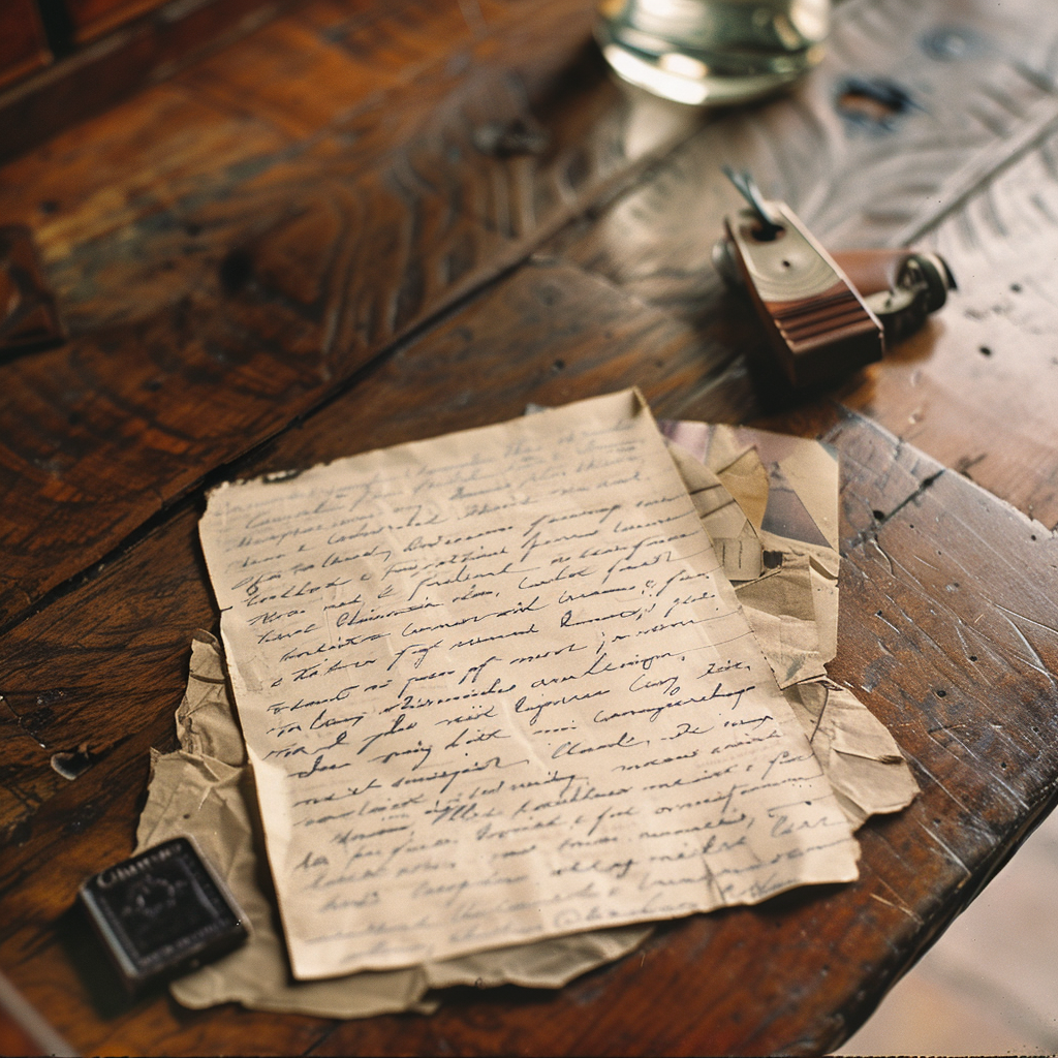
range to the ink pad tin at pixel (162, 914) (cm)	40.7
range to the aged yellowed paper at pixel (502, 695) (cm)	45.2
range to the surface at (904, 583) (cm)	48.0
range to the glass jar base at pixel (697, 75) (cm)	66.0
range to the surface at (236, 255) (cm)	59.7
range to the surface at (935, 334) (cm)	55.6
